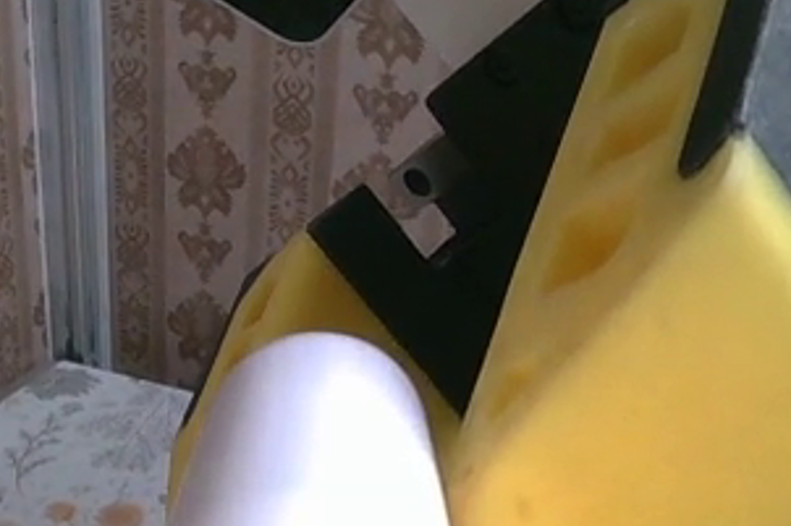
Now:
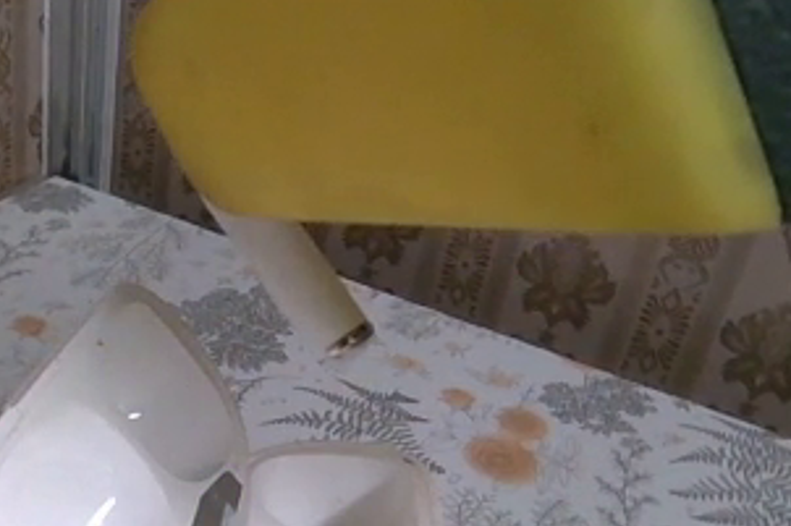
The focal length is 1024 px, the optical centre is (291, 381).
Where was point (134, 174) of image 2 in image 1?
[133, 347]
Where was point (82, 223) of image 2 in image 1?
[94, 405]
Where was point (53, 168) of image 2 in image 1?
[58, 351]
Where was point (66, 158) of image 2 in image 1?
[69, 339]
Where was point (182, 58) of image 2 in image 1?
moved
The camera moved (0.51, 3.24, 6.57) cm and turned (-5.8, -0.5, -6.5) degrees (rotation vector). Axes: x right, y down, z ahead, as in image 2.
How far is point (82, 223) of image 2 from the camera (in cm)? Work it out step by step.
Same point in image 1: (94, 405)
Lens distortion: small
Corrected for the turn = (94, 405) rotated by (5.8, 0.5, 6.5) degrees = (107, 279)
Parallax in y = 279 - 223 = 56 px
Pixels from centre = 279 - 381 = -102 px
Depth = (focal length * move down - pixels from centre * move ahead) / parallax = (1024 * 3.24 - (-102) * 6.57) / 56 = (3317.76 - (-670.14)) / 56 = 3987.9 / 56 = 71.2 cm
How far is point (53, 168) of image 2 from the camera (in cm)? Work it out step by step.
Same point in image 1: (58, 351)
Lens distortion: small
Corrected for the turn = (58, 351) rotated by (5.8, 0.5, 6.5) degrees = (76, 221)
Parallax in y = 221 - 168 = 53 px
Pixels from centre = 221 - 381 = -160 px
Depth = (focal length * move down - pixels from centre * move ahead) / parallax = (1024 * 3.24 - (-160) * 6.57) / 53 = (3317.76 - (-1051.2)) / 53 = 4368.96 / 53 = 82.4 cm
